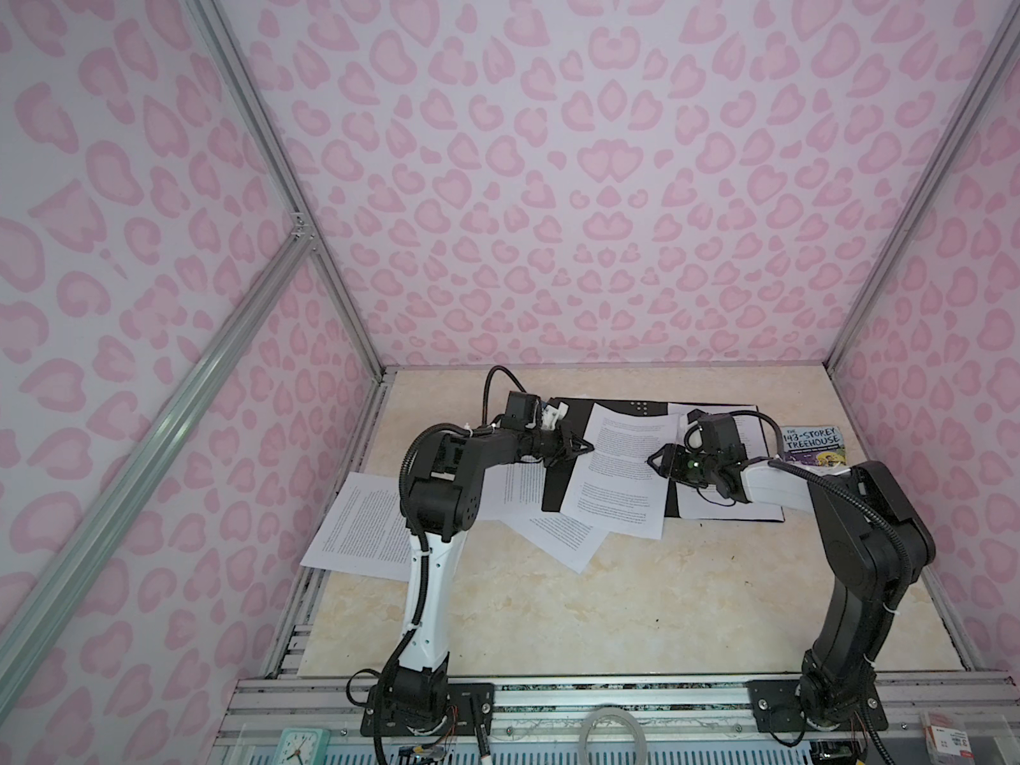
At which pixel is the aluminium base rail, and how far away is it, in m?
(717, 715), 0.748 m
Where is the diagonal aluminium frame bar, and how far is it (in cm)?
(299, 241), 90.9 cm
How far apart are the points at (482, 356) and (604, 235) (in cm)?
45.7
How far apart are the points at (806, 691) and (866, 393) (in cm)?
74.4
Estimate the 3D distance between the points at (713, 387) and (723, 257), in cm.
32.3
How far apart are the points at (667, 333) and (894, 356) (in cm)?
50.2
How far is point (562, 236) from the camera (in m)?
1.005
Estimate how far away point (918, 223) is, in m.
0.940
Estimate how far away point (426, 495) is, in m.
0.632
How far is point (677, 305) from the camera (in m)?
1.139
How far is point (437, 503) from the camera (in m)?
0.628
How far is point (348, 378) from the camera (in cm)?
114.6
